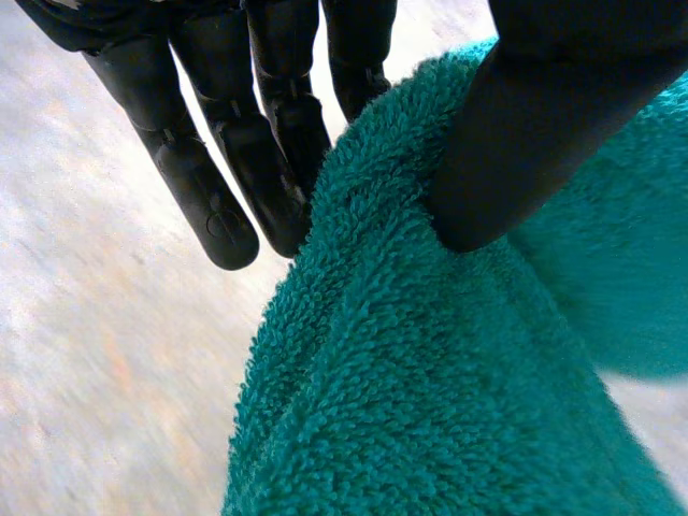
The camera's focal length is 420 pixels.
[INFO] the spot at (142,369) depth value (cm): 58.9
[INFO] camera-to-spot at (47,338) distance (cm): 60.2
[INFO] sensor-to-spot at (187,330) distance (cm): 61.4
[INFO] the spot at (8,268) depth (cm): 64.4
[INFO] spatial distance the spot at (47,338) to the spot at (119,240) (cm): 17.4
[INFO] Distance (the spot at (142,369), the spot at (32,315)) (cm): 19.1
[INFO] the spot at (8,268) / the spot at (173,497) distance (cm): 43.3
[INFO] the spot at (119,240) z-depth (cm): 67.0
